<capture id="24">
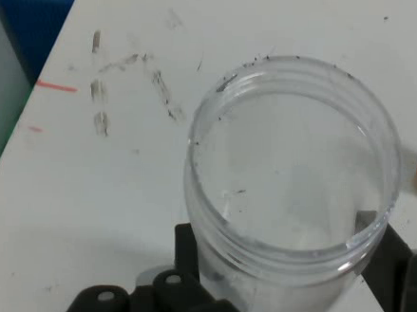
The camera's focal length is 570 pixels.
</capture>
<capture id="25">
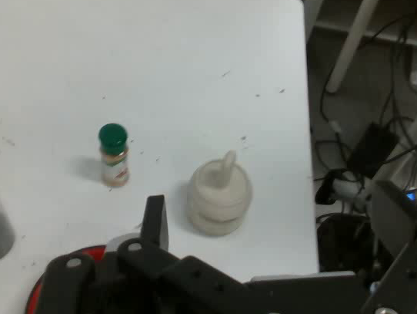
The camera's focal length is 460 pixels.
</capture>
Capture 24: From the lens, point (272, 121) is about 186 millimetres away.
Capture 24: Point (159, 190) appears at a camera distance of 395 millimetres.
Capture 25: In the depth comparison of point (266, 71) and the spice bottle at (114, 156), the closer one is the spice bottle at (114, 156).
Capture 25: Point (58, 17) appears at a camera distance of 832 millimetres.
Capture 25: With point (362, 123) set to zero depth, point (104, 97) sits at -816 millimetres.
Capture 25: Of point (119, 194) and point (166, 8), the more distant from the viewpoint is point (166, 8).
